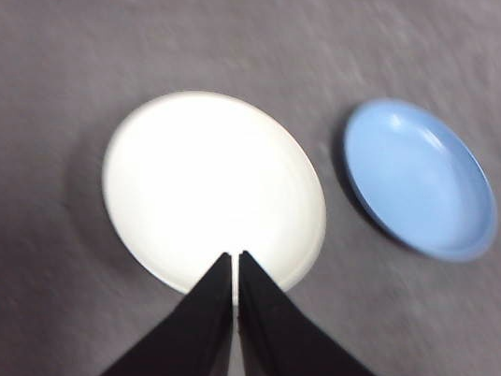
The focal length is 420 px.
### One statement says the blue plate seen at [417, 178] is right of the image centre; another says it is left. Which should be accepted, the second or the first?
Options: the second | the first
the first

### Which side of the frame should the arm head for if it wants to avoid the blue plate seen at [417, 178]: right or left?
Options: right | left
left

